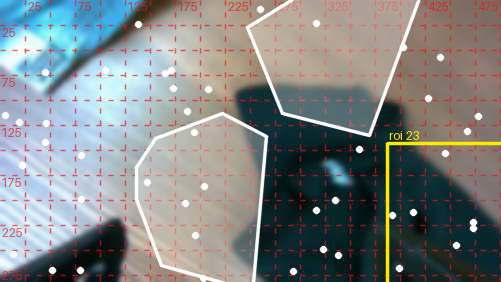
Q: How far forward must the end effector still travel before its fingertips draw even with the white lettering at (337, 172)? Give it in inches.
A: 5.6 inches
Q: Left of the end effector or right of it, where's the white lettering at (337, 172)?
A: right
